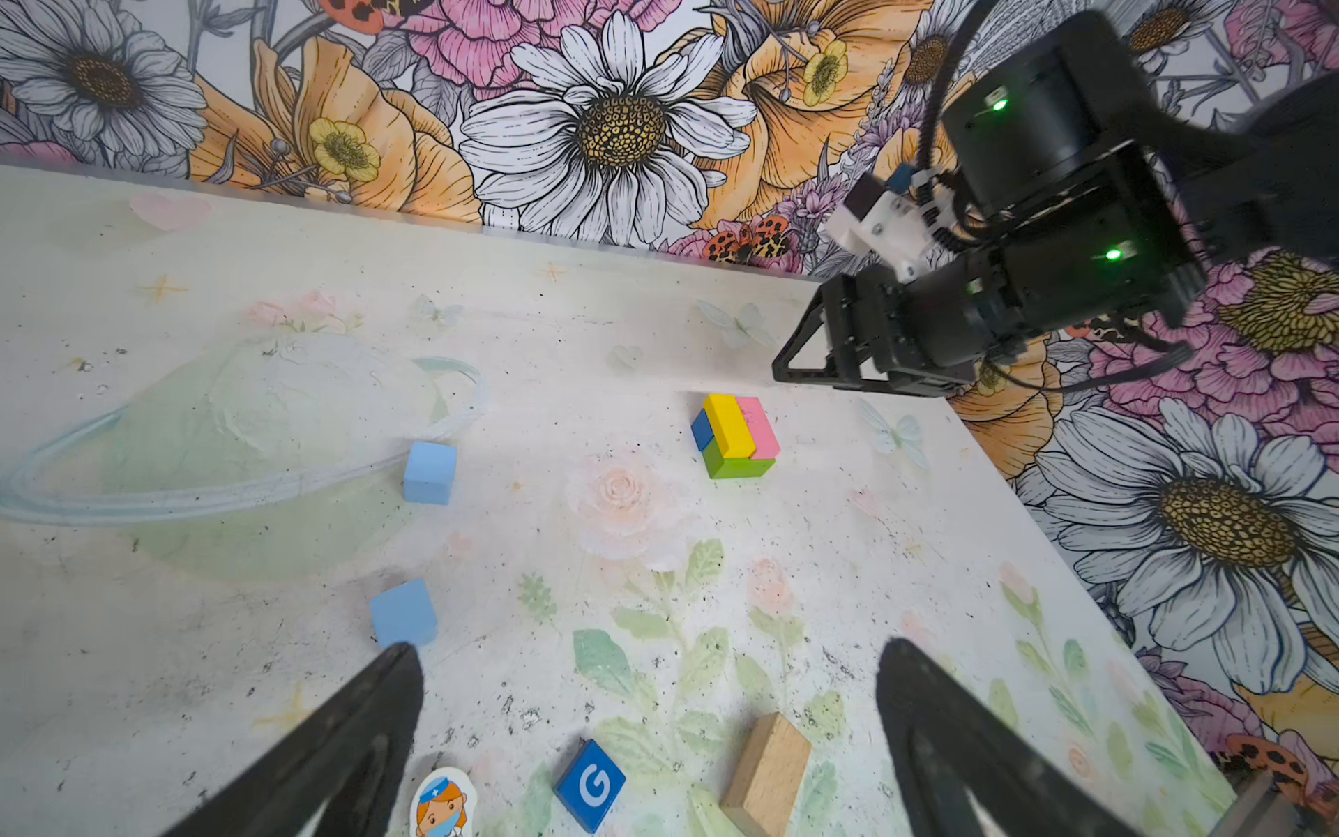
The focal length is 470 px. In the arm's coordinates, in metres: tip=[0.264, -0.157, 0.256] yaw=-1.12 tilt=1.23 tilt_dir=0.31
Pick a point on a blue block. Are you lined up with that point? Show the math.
Blue block: pixel (588, 789)
Going straight down, the gripper lands at: (491, 799)
Gap right in the picture ≈ 0.050 m
Gap up in the picture ≈ 0.004 m
Picture right, in the arm's axes = (cos(yaw), sin(yaw)) = (cos(-1.12), sin(-1.12)) = (0.436, -0.900)
Picture up, in the arm's axes = (-sin(yaw), cos(yaw)) = (0.900, 0.436)
Move = gap right × picture right + gap up × picture up = 0.050 × (0.436, -0.900) + 0.004 × (0.900, 0.436) = (0.025, -0.043) m
Goal = tip + move = (0.264, -0.157) + (0.025, -0.043) = (0.289, -0.200) m
Length of the move = √(0.025² + (-0.043)²) = 0.050 m
Lined up (within 0.02 m)? 0.050 ≥ 0.02, so no
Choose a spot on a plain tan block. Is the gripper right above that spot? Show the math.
Plain tan block: pixel (769, 774)
Going straight down, the gripper lands at: (491, 799)
Gap right in the picture ≈ 0.162 m
Gap up in the picture ≈ 0.011 m
Picture right, in the arm's axes = (cos(yaw), sin(yaw)) = (cos(-1.12), sin(-1.12)) = (0.436, -0.900)
Picture up, in the arm's axes = (-sin(yaw), cos(yaw)) = (0.900, 0.436)
Move = gap right × picture right + gap up × picture up = 0.162 × (0.436, -0.900) + 0.011 × (0.900, 0.436) = (0.081, -0.141) m
Goal = tip + move = (0.264, -0.157) + (0.081, -0.141) = (0.345, -0.298) m
Length of the move = √(0.081² + (-0.141)²) = 0.163 m
Lined up (within 0.02 m)? 0.163 ≥ 0.02, so no
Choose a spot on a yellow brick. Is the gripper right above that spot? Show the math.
Yellow brick: pixel (732, 434)
Going straight down, the gripper lands at: (491, 799)
Gap right in the picture ≈ 0.158 m
Gap up in the picture ≈ 0.248 m
Picture right, in the arm's axes = (cos(yaw), sin(yaw)) = (cos(-1.12), sin(-1.12)) = (0.436, -0.900)
Picture up, in the arm's axes = (-sin(yaw), cos(yaw)) = (0.900, 0.436)
Move = gap right × picture right + gap up × picture up = 0.158 × (0.436, -0.900) + 0.248 × (0.900, 0.436) = (0.292, -0.034) m
Goal = tip + move = (0.264, -0.157) + (0.292, -0.034) = (0.556, -0.191) m
Length of the move = √(0.292² + (-0.034)²) = 0.294 m
Lined up (within 0.02 m)? 0.294 ≥ 0.02, so no
